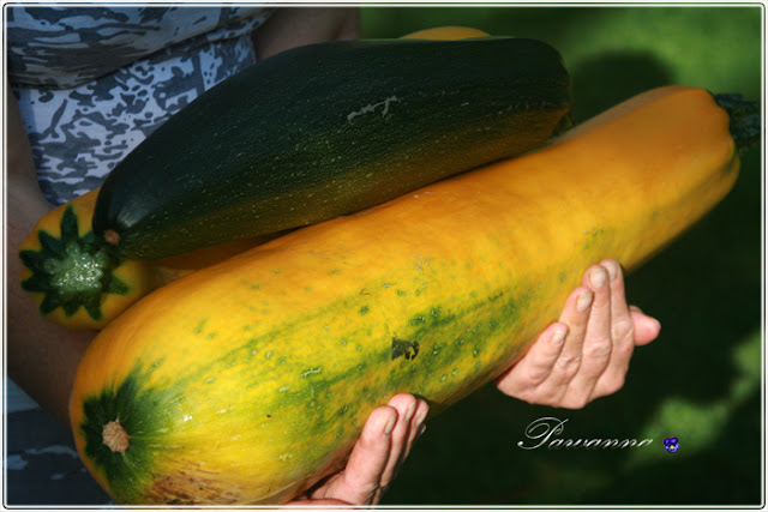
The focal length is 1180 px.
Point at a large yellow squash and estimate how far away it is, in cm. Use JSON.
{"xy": [382, 307], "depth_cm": 75.3}
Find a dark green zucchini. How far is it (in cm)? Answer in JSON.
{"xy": [328, 138], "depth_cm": 75.9}
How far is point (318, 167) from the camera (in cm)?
76.1
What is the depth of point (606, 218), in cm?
85.9
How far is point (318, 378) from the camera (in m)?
0.728
